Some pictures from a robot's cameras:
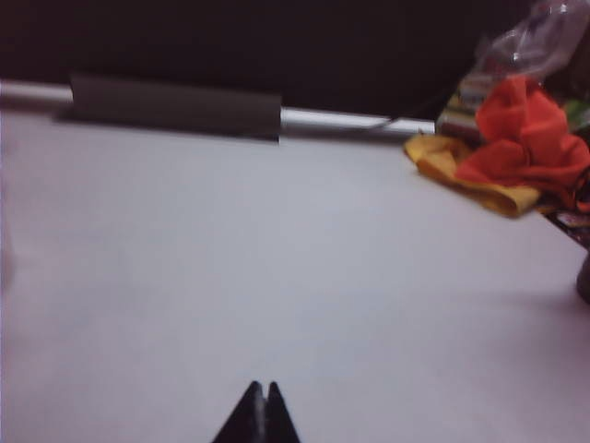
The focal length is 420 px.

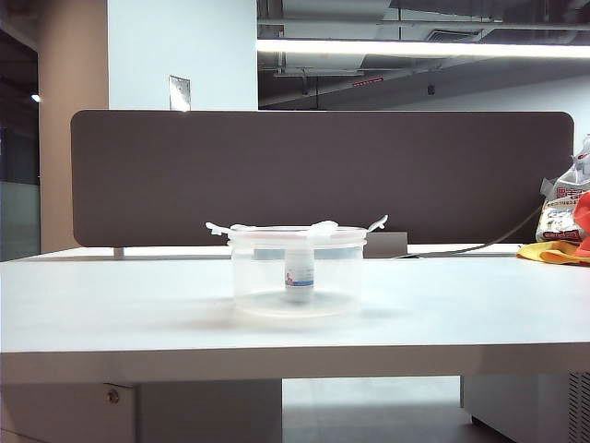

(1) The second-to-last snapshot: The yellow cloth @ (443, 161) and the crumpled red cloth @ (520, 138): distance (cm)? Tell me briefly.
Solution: About 10.1 cm, straight-line.
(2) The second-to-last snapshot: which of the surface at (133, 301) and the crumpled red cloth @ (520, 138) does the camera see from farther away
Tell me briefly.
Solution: My answer is the crumpled red cloth @ (520, 138).
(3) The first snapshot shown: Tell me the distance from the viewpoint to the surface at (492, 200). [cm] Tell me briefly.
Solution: Approximately 54.5 cm.
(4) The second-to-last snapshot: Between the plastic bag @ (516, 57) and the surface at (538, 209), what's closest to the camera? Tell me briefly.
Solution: The surface at (538, 209) is closer to the camera.
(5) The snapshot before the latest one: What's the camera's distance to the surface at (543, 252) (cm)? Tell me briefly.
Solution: 44.7 cm.
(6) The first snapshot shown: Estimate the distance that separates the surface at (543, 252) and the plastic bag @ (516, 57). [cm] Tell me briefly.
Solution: About 33.3 cm.
